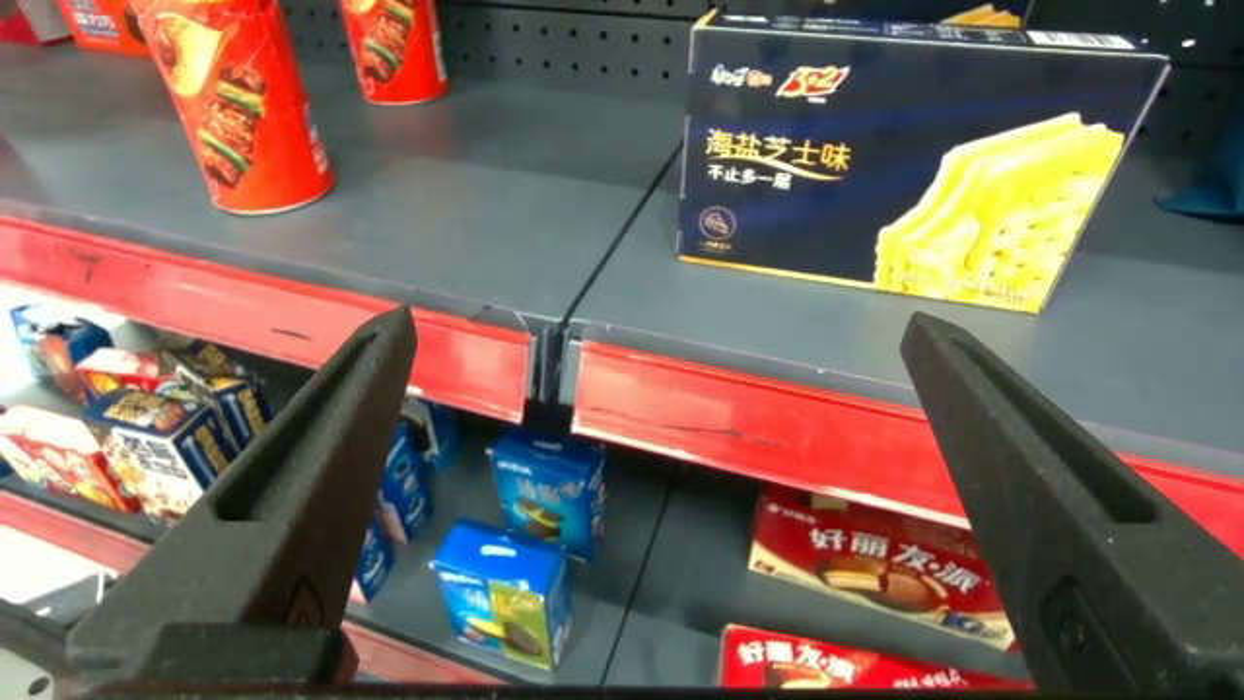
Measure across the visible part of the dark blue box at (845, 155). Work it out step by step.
Physical size ≈ 16.7 cm
Endpoints: (684, 143), (1110, 177)
Size in pixels = √((1110 - 684)² + (177 - 143)²) = 427 px
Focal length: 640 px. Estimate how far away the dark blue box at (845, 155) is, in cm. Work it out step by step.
Distance from the camera = focal length × physical size / size in pixels = 640 × 16.7 / 427 = 25.0 cm
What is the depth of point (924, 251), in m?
0.280
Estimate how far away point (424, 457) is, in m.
0.716
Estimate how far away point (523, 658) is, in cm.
55.7
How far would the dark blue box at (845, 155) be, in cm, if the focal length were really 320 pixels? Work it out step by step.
Distance from the camera = focal length × physical size / size in pixels = 320 × 16.7 / 427 = 12.5 cm
